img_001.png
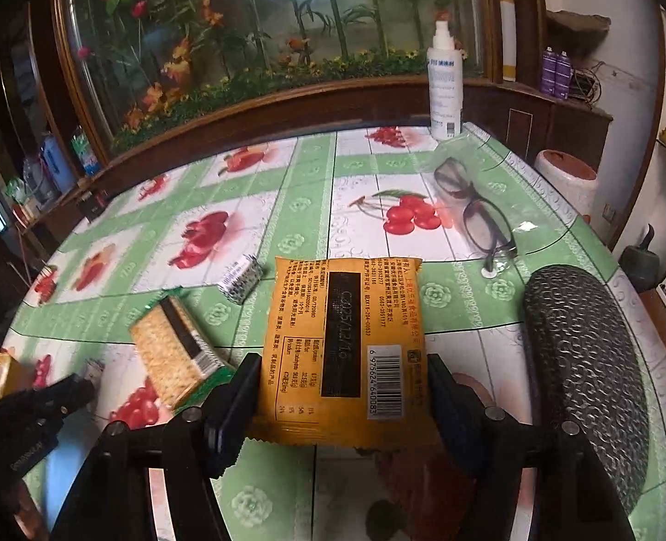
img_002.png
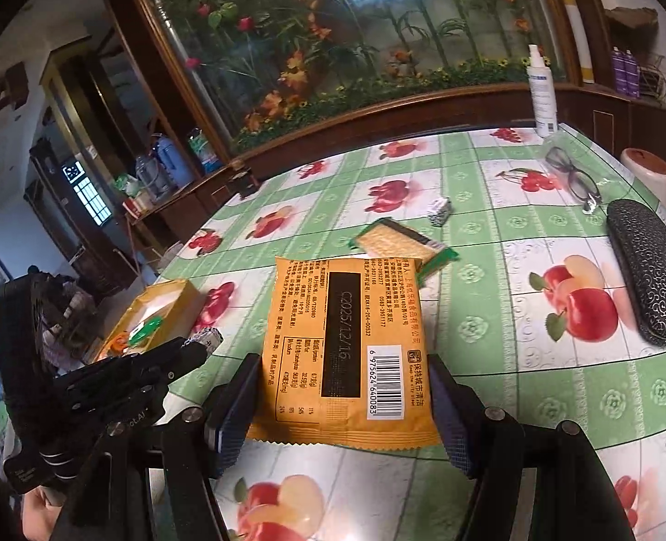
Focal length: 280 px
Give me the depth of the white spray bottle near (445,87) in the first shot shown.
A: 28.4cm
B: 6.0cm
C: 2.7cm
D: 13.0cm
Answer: A
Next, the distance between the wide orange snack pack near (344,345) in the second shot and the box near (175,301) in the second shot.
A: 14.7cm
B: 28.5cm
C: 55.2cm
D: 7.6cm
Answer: B
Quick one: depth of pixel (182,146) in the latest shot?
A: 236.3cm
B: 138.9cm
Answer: B
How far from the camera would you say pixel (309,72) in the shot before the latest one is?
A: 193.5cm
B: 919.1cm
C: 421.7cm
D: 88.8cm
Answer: D
